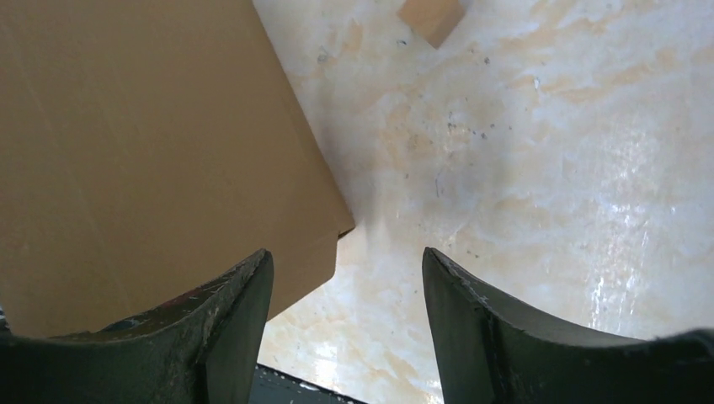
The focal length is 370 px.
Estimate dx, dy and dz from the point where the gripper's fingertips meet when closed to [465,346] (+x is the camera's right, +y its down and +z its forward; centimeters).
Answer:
(3.2, 1.6, -5.5)

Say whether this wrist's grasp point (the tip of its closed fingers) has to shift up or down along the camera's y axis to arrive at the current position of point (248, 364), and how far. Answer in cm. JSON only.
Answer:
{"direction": "down", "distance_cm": 2.9}

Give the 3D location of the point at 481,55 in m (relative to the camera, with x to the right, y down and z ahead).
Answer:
(0.072, -0.086, 0.211)

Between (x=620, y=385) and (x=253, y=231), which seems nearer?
(x=620, y=385)

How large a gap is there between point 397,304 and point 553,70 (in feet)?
0.584

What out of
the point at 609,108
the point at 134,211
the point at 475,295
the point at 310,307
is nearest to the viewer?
the point at 475,295

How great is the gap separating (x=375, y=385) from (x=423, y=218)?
0.144 m

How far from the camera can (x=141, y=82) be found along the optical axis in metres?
0.187

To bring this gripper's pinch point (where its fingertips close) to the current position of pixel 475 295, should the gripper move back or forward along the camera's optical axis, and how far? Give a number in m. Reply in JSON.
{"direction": "back", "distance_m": 0.055}

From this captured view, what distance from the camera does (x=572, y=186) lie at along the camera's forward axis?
203 millimetres

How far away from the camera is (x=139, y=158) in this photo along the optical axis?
0.175m

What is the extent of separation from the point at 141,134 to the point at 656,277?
0.279 metres

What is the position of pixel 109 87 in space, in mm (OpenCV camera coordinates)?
(-121, -57, 175)

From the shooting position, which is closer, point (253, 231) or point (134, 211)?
point (134, 211)

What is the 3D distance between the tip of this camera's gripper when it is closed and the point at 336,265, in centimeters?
13.5

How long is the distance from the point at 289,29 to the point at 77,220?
0.185m

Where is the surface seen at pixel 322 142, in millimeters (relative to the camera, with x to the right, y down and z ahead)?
(-25, -45, 266)

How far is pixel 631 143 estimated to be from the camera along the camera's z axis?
0.188 m

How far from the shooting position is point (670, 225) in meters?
0.187

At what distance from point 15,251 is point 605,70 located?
27.6 centimetres

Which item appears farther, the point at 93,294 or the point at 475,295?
the point at 93,294

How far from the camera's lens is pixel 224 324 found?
0.297 ft

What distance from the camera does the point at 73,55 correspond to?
6.59 inches

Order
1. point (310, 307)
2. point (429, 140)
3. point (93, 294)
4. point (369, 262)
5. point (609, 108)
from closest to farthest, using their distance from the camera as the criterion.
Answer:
point (93, 294) < point (609, 108) < point (429, 140) < point (369, 262) < point (310, 307)

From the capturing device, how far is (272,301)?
210mm

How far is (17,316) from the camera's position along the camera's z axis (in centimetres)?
12.8

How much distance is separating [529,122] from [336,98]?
0.412 feet
